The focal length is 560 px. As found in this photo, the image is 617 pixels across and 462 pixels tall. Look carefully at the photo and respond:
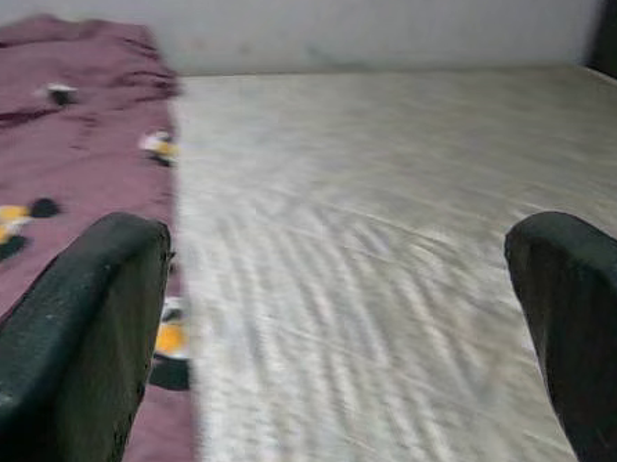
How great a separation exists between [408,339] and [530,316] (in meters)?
0.57

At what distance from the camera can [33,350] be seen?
0.06 meters

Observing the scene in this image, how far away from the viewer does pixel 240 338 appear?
64.7 centimetres

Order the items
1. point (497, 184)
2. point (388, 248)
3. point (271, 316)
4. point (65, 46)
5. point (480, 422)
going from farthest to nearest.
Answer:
point (65, 46) → point (497, 184) → point (388, 248) → point (271, 316) → point (480, 422)

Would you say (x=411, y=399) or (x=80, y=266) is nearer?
(x=80, y=266)

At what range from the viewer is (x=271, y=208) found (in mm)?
883

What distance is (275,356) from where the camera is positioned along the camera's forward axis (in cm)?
62.7

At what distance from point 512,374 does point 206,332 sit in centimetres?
33.8

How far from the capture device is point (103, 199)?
0.84 meters

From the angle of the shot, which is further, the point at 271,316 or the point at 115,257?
the point at 271,316

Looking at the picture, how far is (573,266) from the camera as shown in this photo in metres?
0.08

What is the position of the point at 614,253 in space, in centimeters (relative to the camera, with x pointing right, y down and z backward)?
(4.3, 0.3, -8.0)

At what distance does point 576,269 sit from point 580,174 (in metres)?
1.07

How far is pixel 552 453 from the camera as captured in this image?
0.54 m

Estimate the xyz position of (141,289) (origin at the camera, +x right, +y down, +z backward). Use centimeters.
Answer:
(-2.6, 0.9, -8.8)

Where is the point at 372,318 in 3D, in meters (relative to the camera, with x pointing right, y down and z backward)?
(0.076, 0.104, -0.683)

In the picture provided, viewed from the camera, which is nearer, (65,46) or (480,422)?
(480,422)

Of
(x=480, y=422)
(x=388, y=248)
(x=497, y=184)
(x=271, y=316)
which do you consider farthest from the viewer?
(x=497, y=184)

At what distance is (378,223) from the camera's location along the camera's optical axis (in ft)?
2.83

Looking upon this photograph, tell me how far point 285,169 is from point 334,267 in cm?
29.0

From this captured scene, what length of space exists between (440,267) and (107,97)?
75.7cm

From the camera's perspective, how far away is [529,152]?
3.673ft
